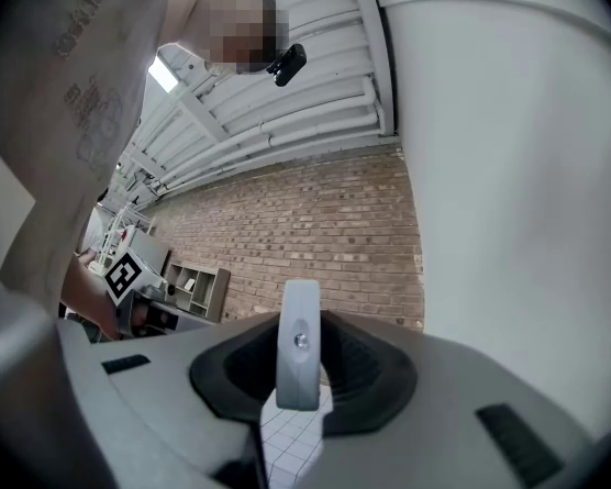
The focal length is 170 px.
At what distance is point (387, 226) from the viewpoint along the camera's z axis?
3.287 ft

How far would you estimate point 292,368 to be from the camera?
0.070 meters

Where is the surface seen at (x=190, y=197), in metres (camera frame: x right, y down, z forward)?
(-1.907, -0.766, 2.358)

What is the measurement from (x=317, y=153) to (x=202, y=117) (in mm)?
1423

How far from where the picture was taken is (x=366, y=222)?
1069mm

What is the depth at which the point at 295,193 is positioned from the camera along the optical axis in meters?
1.422

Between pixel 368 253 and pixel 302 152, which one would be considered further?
pixel 302 152

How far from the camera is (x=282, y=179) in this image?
1.567 meters

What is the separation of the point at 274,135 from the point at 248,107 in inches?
20.29

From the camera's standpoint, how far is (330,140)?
1.302m

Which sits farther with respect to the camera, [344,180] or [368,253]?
[344,180]

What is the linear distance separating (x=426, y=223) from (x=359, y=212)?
17.81 inches

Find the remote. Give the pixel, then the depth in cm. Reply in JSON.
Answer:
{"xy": [300, 342], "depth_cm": 7.7}

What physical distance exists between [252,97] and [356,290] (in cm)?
200.4

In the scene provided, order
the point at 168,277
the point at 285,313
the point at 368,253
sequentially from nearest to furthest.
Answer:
1. the point at 285,313
2. the point at 368,253
3. the point at 168,277

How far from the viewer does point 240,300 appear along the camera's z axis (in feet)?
4.027

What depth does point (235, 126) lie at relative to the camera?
5.467 ft

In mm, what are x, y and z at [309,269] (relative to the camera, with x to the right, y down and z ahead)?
(26, 170, 1104)
